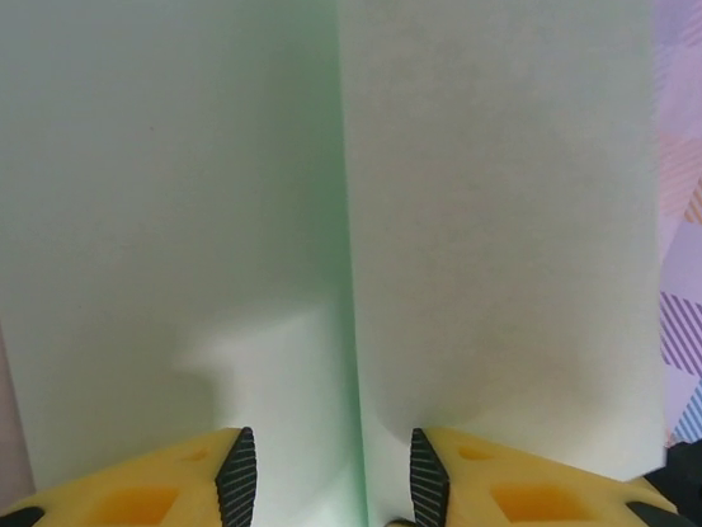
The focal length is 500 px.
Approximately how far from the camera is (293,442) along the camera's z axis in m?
0.121

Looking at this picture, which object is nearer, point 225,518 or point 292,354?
point 225,518

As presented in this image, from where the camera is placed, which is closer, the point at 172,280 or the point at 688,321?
the point at 172,280

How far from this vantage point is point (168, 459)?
0.074 meters

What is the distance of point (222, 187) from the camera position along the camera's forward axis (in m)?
0.077

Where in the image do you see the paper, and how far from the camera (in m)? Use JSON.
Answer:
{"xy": [183, 187], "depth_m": 0.072}

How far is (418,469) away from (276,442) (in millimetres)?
40

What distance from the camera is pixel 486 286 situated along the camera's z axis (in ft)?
0.294

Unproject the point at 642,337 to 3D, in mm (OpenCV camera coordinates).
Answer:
(52, 13, 90)

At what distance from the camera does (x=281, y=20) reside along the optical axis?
7.3cm

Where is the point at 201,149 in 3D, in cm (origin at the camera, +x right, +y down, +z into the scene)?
(-2.2, -1.7, 7.1)

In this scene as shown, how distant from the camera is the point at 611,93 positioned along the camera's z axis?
0.078 meters

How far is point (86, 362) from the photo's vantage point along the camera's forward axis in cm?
7.0

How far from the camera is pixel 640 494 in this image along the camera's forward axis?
2.60 inches

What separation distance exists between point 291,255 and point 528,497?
55mm

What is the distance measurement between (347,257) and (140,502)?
6.0cm

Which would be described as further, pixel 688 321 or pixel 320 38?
pixel 688 321

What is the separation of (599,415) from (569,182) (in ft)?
0.148
